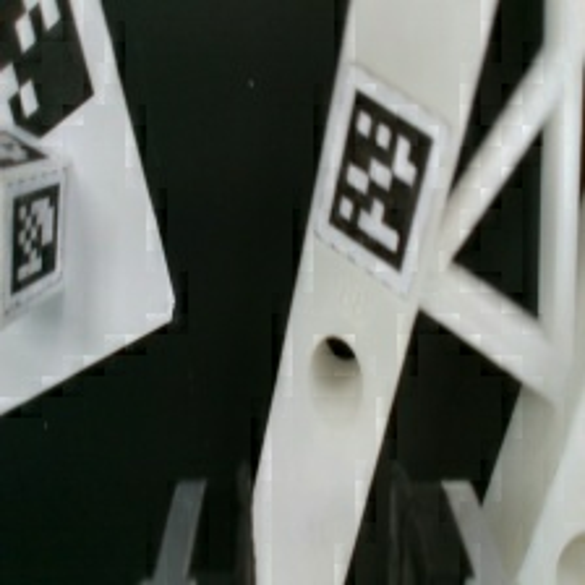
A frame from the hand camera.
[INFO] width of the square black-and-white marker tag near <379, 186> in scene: 26 mm
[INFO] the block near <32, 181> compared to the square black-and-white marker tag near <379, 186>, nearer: The square black-and-white marker tag
